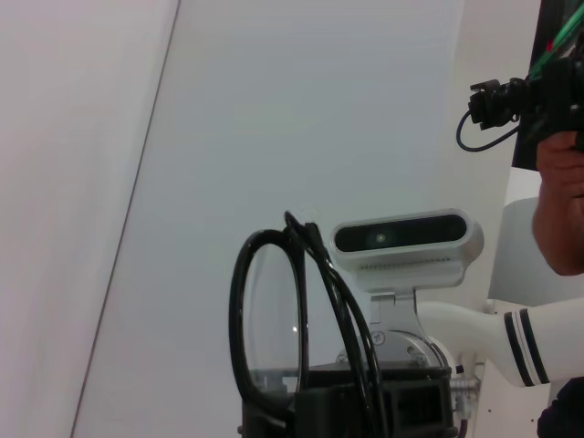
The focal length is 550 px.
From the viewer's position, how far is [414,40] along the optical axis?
755mm

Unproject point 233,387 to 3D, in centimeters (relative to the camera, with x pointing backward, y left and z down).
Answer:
(-69.7, 6.6, 20.7)

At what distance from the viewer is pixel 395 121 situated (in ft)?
2.42

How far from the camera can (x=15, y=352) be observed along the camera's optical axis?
545mm

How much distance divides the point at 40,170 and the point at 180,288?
24.7 centimetres

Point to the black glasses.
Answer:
[273,319]

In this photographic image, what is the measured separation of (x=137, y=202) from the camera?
0.73 m

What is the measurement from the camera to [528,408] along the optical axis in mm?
1654

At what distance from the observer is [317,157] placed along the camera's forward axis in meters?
0.73

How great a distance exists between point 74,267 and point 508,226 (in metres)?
2.40

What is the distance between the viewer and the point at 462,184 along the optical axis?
72.73 inches

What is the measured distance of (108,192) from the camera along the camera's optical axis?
26.30 inches

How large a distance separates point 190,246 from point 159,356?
14.3 cm

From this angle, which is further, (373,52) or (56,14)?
(373,52)

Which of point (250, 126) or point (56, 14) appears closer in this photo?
point (56, 14)

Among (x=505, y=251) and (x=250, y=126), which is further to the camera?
(x=505, y=251)

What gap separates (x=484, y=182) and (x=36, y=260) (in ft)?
5.25

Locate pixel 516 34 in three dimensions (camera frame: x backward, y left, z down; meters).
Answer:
(-1.865, -0.763, -0.625)
